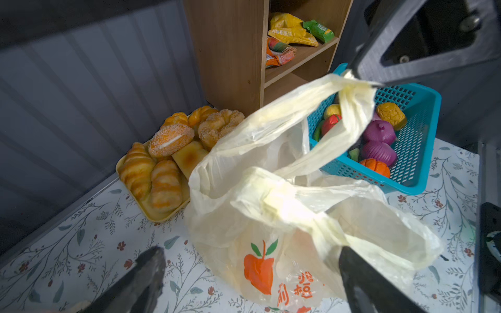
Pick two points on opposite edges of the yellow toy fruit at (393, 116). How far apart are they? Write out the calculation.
Actual size ≈ 8.3 cm
Edges: (381, 104), (403, 126)
Apparent size = √((403 - 381)² + (126 - 104)²) = 31 px
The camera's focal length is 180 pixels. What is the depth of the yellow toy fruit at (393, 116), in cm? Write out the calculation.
Distance from the camera = focal length · actual size / apparent size = 180 · 8.3 / 31 = 48.2 cm
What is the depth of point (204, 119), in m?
0.506
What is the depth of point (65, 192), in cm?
40.6
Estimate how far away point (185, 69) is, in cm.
49.9
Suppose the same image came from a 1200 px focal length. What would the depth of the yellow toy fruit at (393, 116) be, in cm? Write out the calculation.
Distance from the camera = focal length · actual size / apparent size = 1200 · 8.3 / 31 = 321.3 cm
